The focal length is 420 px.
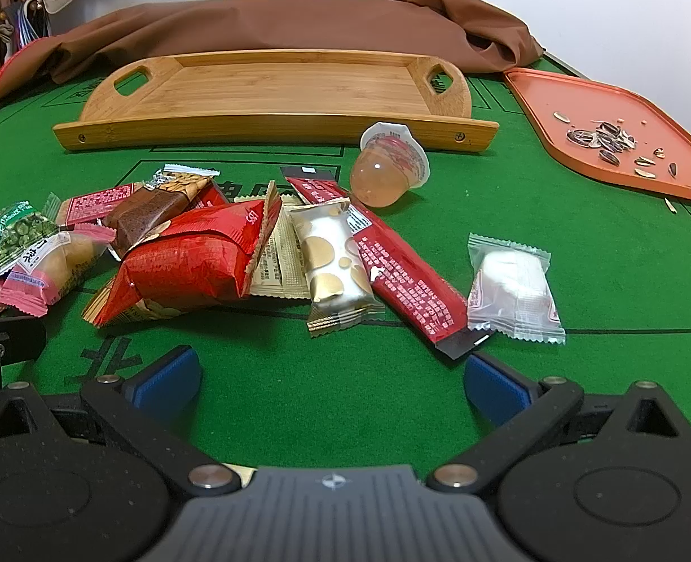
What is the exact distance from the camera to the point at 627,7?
769 mm

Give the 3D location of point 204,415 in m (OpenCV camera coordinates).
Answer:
(-0.051, 0.050, 0.143)

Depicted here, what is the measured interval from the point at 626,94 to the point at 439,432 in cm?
66.6

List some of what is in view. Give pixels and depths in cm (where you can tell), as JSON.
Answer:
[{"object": "long red stick pack", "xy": [396, 272], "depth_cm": 18.8}, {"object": "gold-spotted pack", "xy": [334, 261], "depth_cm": 18.1}, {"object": "brown cloth", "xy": [283, 24], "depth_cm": 50.9}, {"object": "jelly cup", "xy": [388, 171], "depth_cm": 23.4}, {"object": "orange tray", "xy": [679, 165], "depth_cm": 33.2}, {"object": "white clear-wrapped sweet", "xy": [512, 289]}]

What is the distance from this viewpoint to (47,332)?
0.163m

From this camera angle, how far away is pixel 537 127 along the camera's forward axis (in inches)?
14.28

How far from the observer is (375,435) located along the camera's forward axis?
14.2 cm

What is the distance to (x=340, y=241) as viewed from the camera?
0.189 m

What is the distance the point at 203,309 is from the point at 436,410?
10.7 centimetres

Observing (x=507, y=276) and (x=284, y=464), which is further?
(x=507, y=276)

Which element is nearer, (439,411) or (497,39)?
(439,411)

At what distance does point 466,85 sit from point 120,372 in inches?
13.66

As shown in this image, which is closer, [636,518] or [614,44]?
[636,518]

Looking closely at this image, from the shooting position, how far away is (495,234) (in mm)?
236

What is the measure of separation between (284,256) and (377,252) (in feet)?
0.141

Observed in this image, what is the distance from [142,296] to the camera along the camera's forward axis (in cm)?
15.7

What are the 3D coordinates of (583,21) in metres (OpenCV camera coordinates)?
(0.644, -0.674, 0.831)

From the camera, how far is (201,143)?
312 millimetres
